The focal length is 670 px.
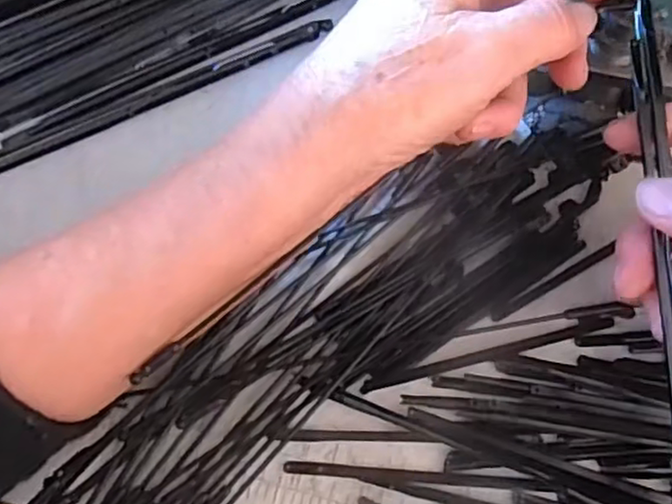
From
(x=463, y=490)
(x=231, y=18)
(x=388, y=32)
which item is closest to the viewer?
(x=388, y=32)

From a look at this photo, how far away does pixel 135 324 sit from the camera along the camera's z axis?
207 mm

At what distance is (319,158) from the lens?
18.9 centimetres

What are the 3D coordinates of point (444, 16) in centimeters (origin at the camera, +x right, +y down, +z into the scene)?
(3.1, -6.9, 18.8)

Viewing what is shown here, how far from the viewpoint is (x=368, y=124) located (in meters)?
0.186

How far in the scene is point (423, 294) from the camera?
266 millimetres

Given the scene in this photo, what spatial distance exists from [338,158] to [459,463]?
0.416ft

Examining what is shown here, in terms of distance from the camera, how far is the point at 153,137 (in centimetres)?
30.2

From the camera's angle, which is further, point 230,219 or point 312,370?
point 312,370

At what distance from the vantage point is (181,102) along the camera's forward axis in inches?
12.04

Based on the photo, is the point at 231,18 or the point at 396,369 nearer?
the point at 396,369

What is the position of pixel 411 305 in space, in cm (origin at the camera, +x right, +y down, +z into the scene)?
(3.0, 2.0, 26.6)

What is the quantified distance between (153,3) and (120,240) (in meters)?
0.155

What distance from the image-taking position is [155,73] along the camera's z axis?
307mm

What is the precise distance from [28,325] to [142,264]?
0.033 meters

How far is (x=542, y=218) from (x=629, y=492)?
0.108 m

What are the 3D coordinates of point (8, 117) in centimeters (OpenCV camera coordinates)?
(-13.7, -5.8, 30.4)

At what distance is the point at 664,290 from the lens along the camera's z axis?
21.1 centimetres

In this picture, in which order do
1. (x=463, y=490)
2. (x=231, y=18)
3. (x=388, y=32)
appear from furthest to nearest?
(x=231, y=18), (x=463, y=490), (x=388, y=32)

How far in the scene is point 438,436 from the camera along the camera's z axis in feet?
0.823

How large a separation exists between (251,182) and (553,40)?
101mm

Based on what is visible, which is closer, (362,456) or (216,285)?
(216,285)
